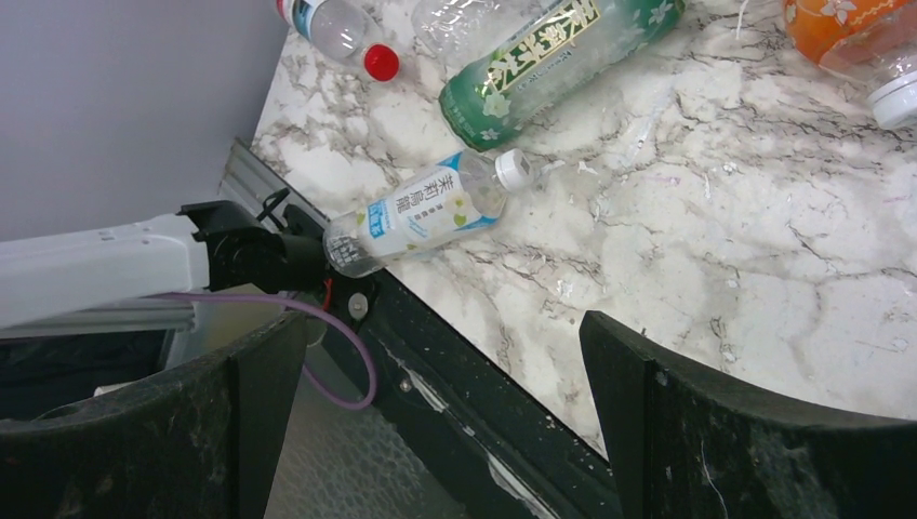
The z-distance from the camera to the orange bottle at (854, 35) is 21.9 centimeters.
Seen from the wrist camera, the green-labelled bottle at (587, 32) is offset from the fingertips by 9.0 centimeters right.
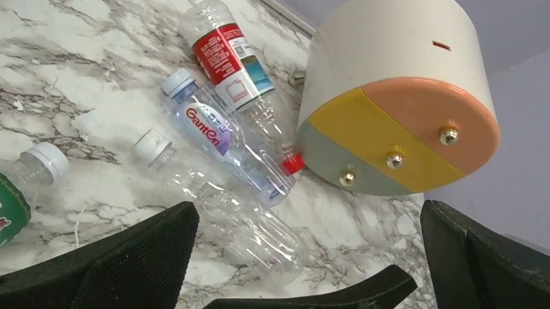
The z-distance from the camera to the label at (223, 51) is 45.0 centimeters.
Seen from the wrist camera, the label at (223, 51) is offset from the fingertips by 10.9 centimeters left.
